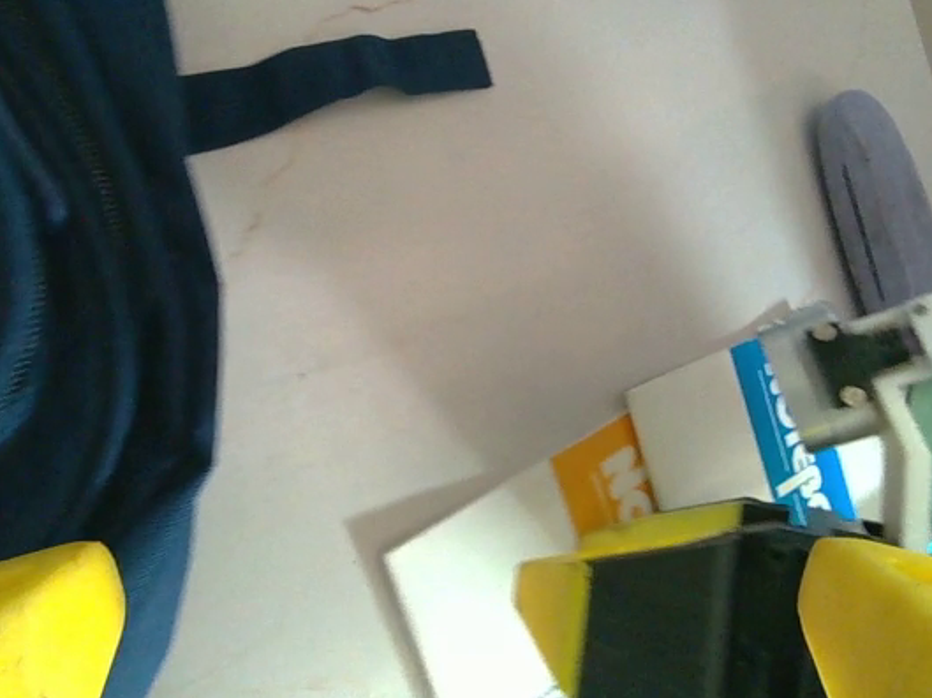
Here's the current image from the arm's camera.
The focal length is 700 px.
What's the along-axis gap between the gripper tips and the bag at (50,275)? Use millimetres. Approx. 57 millimetres
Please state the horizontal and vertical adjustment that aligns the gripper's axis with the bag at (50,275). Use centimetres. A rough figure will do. Left by 8 centimetres and up by 2 centimetres
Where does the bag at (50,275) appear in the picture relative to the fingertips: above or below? Above
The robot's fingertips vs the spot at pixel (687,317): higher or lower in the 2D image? Lower
